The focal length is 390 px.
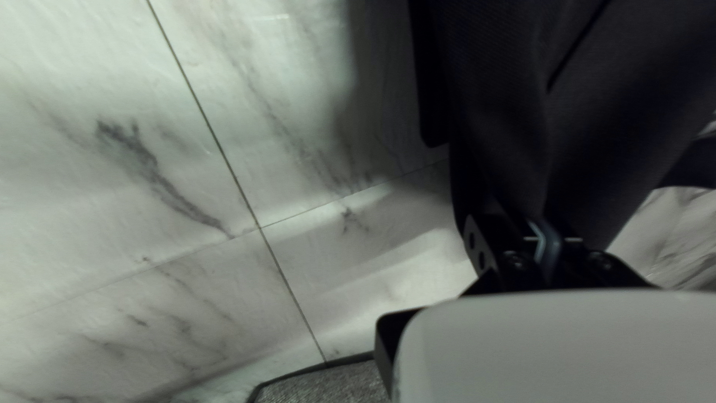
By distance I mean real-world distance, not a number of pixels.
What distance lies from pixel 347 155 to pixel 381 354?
0.094 meters

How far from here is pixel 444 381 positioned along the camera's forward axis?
6.6 cm

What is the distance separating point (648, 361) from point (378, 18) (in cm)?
12.3

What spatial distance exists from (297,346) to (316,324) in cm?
2.3

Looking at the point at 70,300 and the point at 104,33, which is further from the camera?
the point at 70,300

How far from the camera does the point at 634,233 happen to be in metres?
0.309

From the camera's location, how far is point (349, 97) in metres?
0.153

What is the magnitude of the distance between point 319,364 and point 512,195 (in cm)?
19.4

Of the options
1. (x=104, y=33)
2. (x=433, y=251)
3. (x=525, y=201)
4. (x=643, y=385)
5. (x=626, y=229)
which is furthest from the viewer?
(x=626, y=229)

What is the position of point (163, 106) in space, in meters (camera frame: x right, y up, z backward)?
(-0.061, 0.033, -0.132)

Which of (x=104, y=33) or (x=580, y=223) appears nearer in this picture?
(x=104, y=33)

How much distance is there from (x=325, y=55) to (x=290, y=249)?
0.312 ft

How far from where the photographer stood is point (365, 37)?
0.140m

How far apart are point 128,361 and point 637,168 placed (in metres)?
0.262

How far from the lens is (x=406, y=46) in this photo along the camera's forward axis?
0.148 metres

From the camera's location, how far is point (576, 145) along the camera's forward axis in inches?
6.71

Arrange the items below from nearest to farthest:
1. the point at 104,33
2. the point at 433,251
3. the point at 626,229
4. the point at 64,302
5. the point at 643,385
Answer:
the point at 643,385 < the point at 104,33 < the point at 64,302 < the point at 433,251 < the point at 626,229

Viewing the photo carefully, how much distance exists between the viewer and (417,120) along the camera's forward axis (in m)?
0.171

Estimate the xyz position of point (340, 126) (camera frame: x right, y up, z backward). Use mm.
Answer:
(-3, 31, -160)

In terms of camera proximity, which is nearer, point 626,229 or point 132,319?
point 132,319

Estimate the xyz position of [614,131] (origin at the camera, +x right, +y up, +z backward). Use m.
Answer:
(0.113, 0.031, -0.166)

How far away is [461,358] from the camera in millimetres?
69

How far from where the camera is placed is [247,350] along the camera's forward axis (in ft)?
0.771
